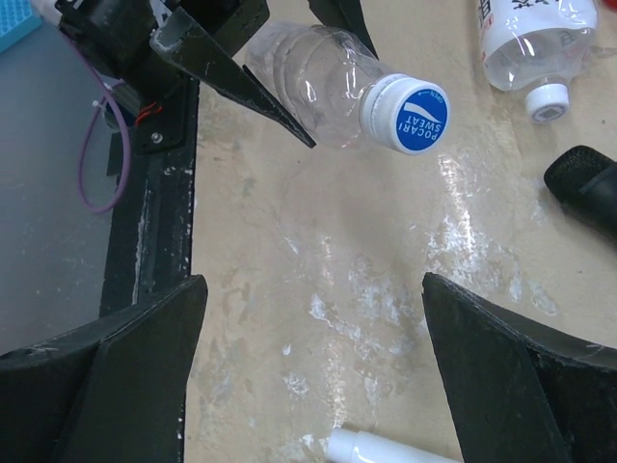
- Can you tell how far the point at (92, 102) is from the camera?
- about 54.3 cm
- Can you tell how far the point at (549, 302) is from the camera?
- about 29.7 cm
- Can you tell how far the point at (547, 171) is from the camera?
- about 30.6 cm
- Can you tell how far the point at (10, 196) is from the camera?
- about 53.4 cm
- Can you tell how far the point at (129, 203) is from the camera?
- about 45.9 cm
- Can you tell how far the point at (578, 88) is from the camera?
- about 34.4 cm
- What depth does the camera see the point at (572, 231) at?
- about 30.8 cm
